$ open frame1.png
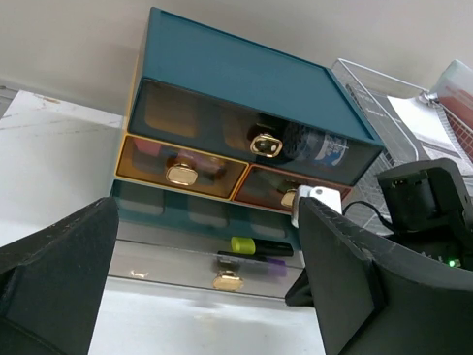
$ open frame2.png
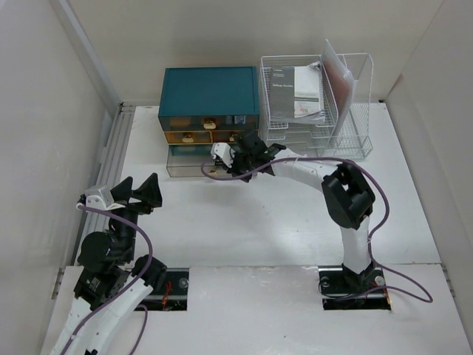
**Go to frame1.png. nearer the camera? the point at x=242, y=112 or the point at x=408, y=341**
The point at x=408, y=341.

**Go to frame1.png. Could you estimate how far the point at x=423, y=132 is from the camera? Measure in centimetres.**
65.3 cm.

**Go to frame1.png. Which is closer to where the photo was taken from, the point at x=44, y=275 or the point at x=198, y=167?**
The point at x=44, y=275.

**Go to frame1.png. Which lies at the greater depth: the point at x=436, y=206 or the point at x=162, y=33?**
The point at x=162, y=33.

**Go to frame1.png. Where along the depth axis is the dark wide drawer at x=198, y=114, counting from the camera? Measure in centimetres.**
43.7 cm.

